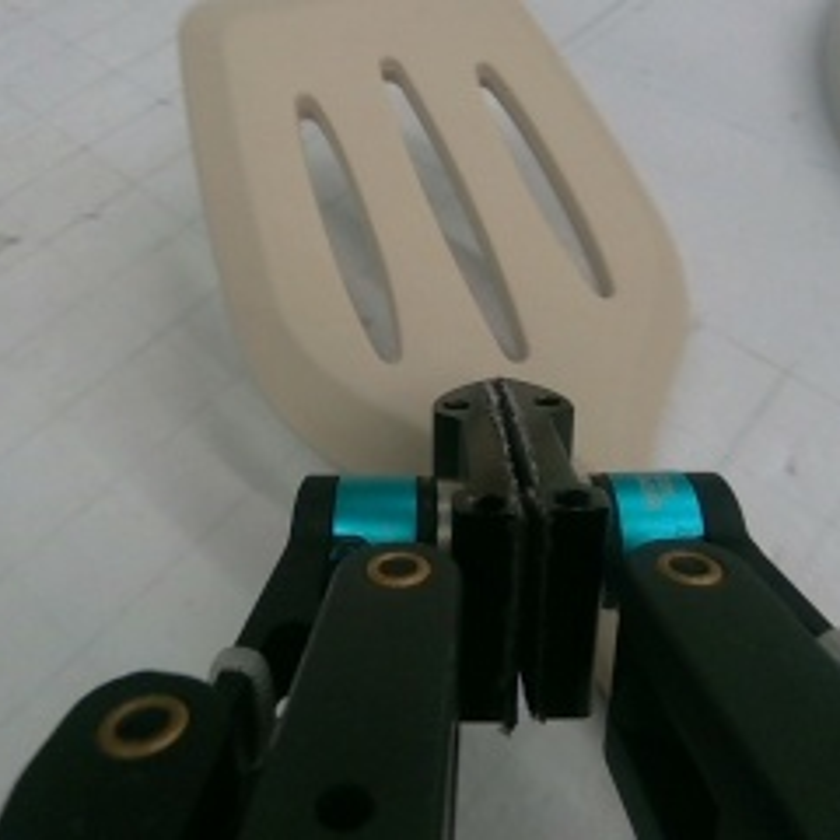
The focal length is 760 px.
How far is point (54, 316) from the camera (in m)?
0.15
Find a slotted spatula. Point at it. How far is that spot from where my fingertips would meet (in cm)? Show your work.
Where the fingertips would meet: pixel (475, 463), depth ≈ 11.2 cm
Slotted spatula: pixel (295, 61), depth ≈ 14.3 cm
Forward = object depth - fingertip depth = 14.3 - 11.2 = 3.1 cm
Right of the fingertips ≈ -3.1 cm
Down from the fingertips ≈ -7.4 cm
Straight-line distance = √(forward² + right² + down²) = √(3.1² + (-3.1)² + (-7.4)²) = 8.6 cm
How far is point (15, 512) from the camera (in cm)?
13.0
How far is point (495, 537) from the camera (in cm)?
7.5
